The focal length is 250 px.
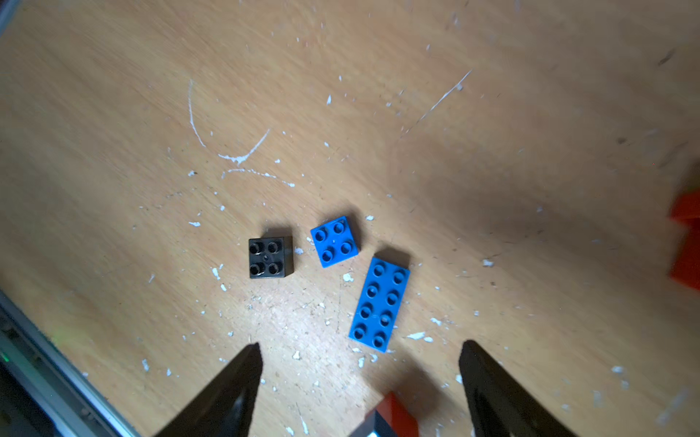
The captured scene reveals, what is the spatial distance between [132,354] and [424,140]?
33.3 cm

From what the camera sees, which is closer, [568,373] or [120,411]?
[568,373]

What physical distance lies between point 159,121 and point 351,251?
22.7 cm

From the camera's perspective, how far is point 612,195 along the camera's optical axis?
191mm

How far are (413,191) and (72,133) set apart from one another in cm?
35.2

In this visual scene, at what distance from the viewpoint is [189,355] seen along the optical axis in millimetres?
230

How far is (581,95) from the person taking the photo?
0.196 meters

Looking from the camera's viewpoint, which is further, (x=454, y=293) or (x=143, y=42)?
(x=143, y=42)

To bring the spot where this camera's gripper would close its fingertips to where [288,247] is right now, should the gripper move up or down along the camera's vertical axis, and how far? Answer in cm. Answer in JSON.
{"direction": "up", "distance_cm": 2.6}

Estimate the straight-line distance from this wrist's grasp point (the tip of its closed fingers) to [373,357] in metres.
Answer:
0.131

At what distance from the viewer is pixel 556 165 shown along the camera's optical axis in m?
0.197

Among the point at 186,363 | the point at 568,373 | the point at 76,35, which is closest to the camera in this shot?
the point at 568,373

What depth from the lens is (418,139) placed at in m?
0.211

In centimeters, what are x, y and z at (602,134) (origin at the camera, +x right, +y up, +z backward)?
(19.6, 6.0, -19.3)

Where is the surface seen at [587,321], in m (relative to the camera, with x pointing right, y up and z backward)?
(0.181, -0.076, -0.190)

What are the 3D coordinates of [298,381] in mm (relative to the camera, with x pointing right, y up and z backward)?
(-49, -136, -217)

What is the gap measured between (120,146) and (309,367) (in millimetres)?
276

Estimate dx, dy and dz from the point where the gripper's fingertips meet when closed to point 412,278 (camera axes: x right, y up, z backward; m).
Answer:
(0.049, 0.002, -0.113)

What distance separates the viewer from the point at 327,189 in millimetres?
219

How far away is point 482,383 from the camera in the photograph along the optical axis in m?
0.079

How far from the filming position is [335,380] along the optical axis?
213 mm

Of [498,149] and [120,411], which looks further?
[120,411]

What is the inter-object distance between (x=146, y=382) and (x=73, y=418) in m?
0.097

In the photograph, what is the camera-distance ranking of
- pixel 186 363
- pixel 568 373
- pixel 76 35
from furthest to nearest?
1. pixel 76 35
2. pixel 186 363
3. pixel 568 373

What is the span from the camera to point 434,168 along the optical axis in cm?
20.8

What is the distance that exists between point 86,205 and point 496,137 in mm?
397

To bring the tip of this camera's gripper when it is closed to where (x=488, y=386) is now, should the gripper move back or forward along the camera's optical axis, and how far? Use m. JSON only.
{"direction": "back", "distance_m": 0.020}
